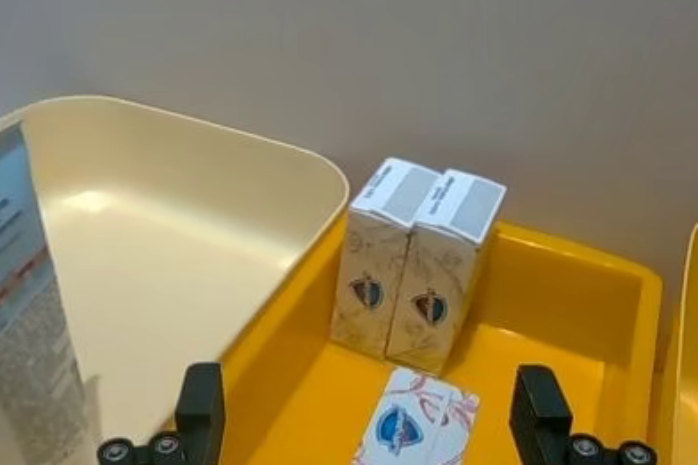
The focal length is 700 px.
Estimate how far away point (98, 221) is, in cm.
51.4
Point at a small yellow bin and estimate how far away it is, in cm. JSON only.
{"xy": [563, 305], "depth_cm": 41.4}
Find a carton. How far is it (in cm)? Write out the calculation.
Location: (453, 225)
Endpoints: (406, 259), (474, 281)
Apparent size = √((474 − 406)² + (281 − 259)²) = 71 px
True size ≈ 3.6 cm
Distance = focal length × true size / apparent size = 700 × 3.6 / 71 = 35.5 cm
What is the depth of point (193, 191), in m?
0.51
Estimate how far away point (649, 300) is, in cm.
36.8
